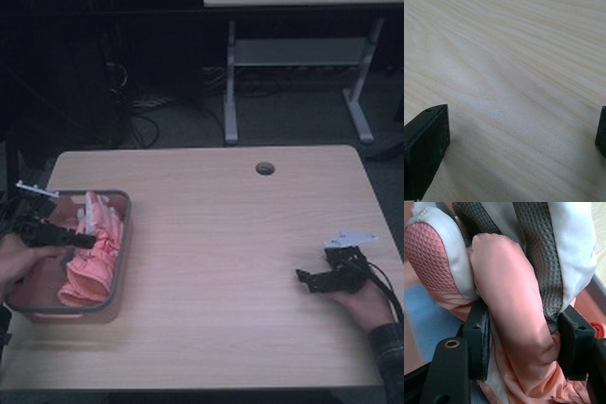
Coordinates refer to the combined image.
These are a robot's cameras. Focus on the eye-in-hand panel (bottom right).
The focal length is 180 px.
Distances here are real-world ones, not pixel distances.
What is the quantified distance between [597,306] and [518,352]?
0.723ft

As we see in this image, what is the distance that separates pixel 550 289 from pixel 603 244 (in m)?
0.305

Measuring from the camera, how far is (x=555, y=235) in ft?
0.227

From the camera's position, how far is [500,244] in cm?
7.5

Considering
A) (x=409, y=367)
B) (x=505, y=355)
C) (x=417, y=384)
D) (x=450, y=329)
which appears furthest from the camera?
(x=450, y=329)

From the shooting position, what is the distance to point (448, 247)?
7.2 centimetres

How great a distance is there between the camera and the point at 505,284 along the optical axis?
7.6 cm

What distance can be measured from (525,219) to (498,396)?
3.65 inches

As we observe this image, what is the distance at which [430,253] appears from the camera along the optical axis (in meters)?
0.071

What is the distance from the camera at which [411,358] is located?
0.482 ft

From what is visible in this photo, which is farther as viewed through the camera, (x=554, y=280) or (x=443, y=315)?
(x=443, y=315)

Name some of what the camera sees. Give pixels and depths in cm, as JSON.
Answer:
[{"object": "salmon-pink glove", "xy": [511, 299], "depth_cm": 7.6}]

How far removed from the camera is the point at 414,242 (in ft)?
0.229

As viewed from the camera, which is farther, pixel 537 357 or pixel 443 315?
pixel 443 315

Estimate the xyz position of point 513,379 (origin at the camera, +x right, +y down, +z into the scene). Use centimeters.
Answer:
(0.5, 3.9, 9.4)

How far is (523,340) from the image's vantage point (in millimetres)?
79

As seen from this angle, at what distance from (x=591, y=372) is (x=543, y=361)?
0.020 m

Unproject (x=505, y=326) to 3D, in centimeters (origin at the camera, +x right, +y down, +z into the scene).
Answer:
(0.0, 1.0, 8.0)
